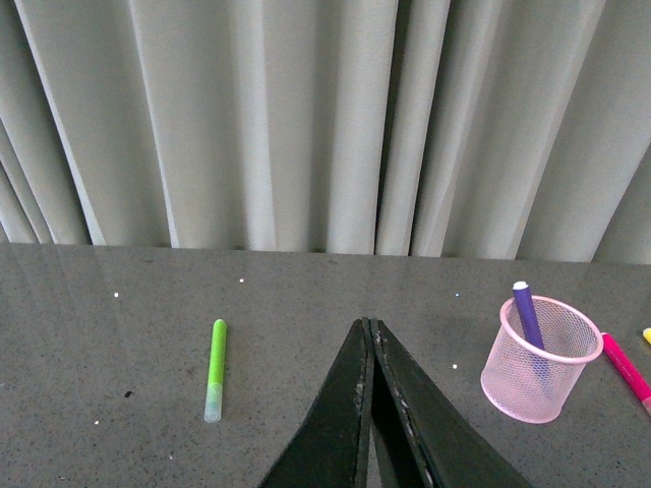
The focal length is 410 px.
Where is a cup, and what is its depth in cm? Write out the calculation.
Pixel: (527, 380)
Edge pixels: (497, 408), (568, 305)
Apparent size = √((568 − 497)² + (408 − 305)²) = 125 px
Actual size ≈ 12.6 cm
Distance = focal length × actual size ÷ apparent size = 410 × 12.6 ÷ 125 = 41.3 cm
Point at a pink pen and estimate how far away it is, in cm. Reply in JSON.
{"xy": [613, 351], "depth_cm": 47.9}
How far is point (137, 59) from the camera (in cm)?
49.8
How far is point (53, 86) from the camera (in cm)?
49.7
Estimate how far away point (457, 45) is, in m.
0.50
